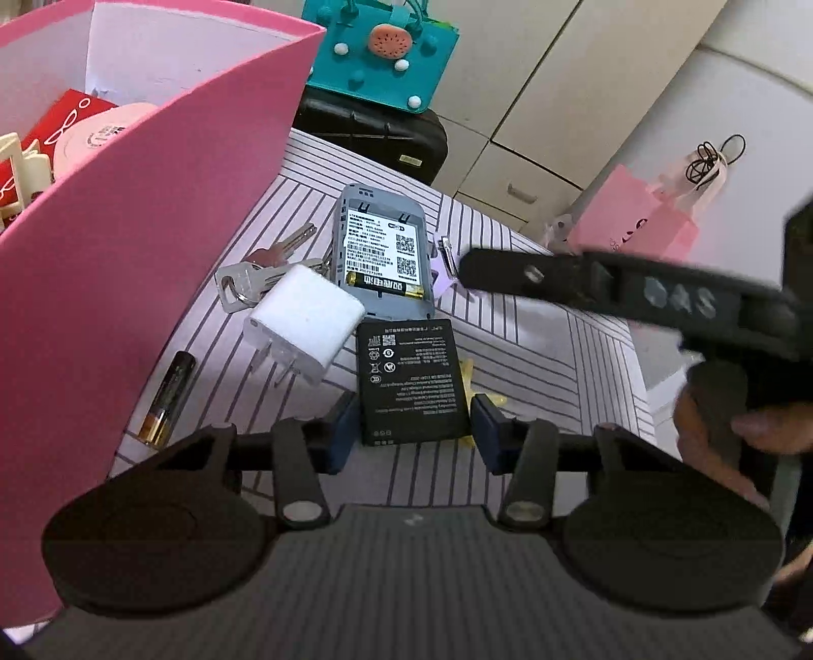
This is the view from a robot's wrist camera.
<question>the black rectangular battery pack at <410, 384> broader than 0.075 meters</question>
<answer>no</answer>
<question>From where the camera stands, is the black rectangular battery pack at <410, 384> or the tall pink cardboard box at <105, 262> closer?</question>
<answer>the tall pink cardboard box</answer>
